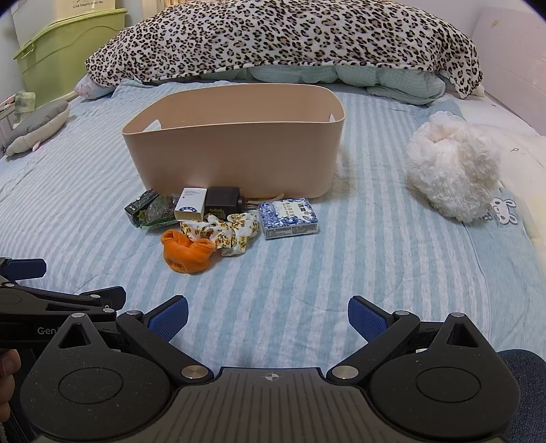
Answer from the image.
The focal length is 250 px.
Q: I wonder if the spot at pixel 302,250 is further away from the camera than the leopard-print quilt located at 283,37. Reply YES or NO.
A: NO
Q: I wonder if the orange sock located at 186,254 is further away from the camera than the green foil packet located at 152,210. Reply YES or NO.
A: NO
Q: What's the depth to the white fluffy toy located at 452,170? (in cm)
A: 28.3 cm
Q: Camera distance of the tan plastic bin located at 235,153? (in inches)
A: 10.9 in
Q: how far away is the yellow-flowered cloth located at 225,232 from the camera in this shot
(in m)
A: 0.269 m
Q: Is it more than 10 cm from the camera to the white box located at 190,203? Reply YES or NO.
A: YES
